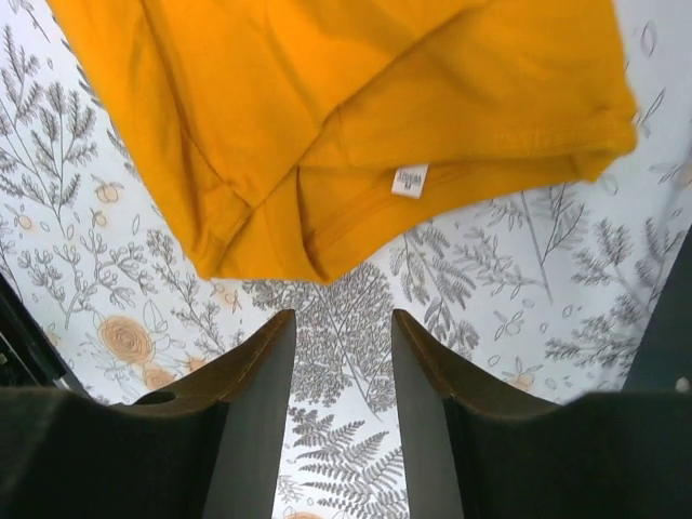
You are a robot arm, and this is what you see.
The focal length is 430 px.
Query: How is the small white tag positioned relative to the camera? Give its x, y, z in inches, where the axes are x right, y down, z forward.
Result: (1.1, -1.6, 7.8)
